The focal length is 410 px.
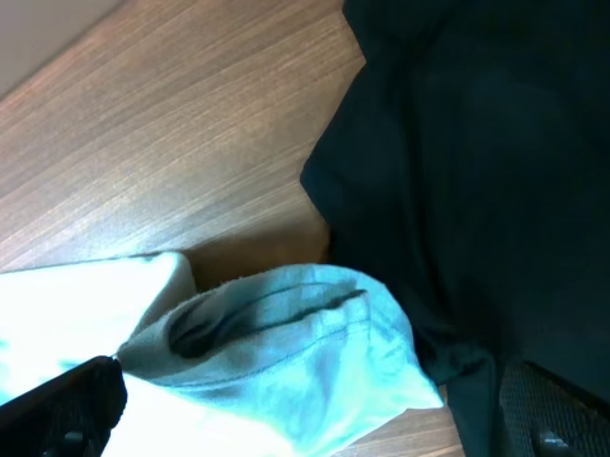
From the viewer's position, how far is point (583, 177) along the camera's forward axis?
305mm

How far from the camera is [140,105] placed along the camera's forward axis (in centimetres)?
41.2

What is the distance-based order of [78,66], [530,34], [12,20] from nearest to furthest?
[530,34]
[12,20]
[78,66]

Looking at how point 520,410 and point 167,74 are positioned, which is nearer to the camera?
point 520,410

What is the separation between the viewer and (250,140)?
1.247 feet

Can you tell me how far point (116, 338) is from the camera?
0.43 m

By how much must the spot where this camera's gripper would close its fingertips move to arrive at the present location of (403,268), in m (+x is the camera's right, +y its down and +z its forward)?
(0.078, -0.002, 0.237)

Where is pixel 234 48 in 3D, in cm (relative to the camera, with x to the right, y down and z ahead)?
(-6.5, -16.6, 38.1)

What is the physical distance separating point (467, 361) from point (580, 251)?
120 mm

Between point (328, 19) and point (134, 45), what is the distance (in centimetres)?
19.8

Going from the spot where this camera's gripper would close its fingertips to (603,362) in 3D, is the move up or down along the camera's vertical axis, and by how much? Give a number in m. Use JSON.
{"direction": "down", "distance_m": 0.067}

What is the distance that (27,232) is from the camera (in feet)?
1.51

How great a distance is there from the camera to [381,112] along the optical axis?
338 mm

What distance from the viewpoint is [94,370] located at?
0.09 m

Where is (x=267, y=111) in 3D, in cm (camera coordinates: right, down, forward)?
(-3.4, -10.7, 37.5)

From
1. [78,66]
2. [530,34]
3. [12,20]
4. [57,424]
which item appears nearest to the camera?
[57,424]

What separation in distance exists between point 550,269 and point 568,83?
143mm

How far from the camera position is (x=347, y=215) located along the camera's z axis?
1.145 ft

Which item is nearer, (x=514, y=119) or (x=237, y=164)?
(x=514, y=119)

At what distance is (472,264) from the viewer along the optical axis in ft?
1.08

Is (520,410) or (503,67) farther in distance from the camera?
(503,67)

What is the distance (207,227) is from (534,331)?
296 millimetres

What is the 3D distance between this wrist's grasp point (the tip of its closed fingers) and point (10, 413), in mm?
57

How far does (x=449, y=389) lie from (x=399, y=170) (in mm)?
180

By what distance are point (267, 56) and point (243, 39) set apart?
29 millimetres

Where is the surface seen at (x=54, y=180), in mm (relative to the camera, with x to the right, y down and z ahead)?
(-270, -51, 446)

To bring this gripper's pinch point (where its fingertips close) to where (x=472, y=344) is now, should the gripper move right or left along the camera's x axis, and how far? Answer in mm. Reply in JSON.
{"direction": "right", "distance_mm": 122}
